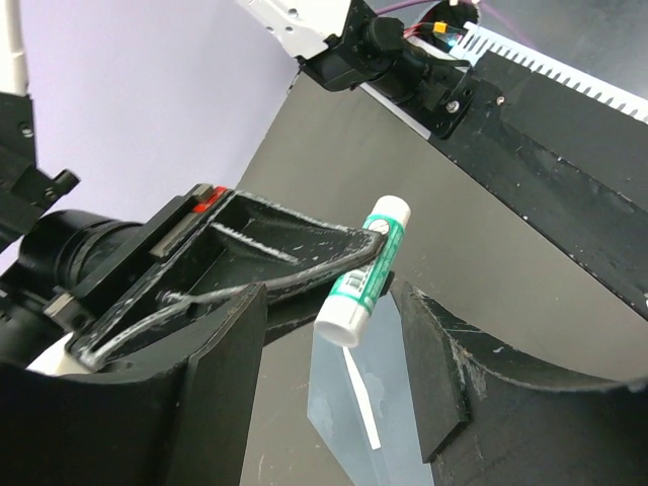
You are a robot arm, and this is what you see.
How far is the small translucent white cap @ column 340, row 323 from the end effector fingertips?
It measures 1.2 cm.
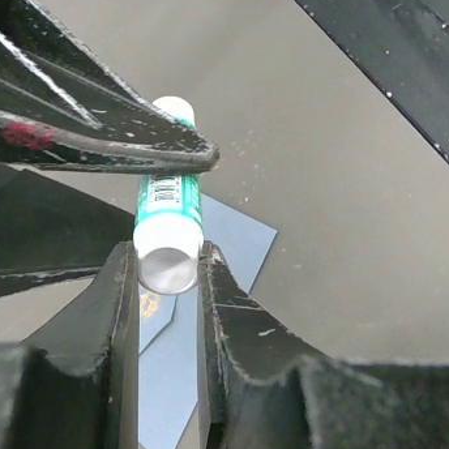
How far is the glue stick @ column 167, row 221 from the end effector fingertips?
It measures 2.0 cm.
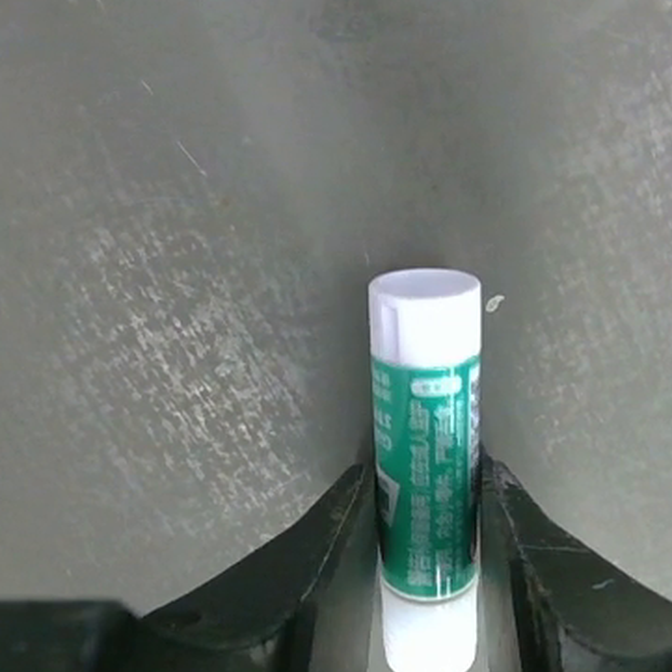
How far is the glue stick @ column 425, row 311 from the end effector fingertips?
It measures 4.6 cm.
